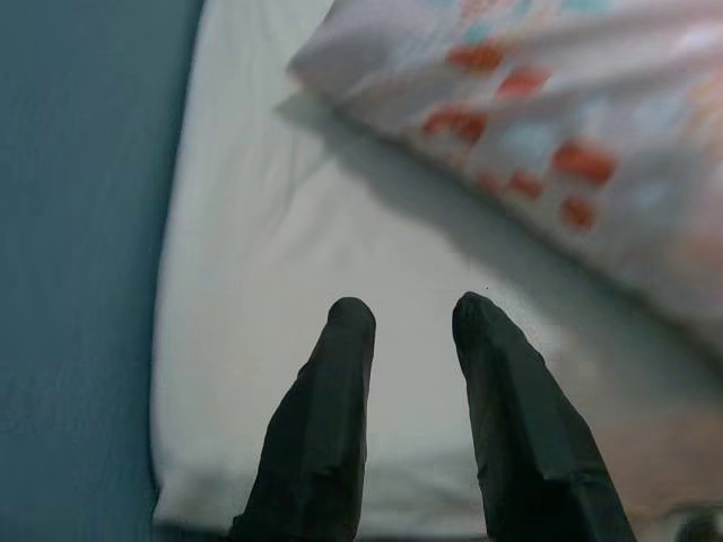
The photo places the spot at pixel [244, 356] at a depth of 0.314 meters.
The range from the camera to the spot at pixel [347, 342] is 0.085 meters.
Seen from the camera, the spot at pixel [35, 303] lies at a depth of 0.270 meters.
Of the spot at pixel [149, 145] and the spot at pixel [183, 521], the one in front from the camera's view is the spot at pixel [183, 521].
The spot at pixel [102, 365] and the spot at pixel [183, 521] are 0.121 meters apart.
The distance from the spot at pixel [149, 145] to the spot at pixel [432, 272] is 0.329 meters.
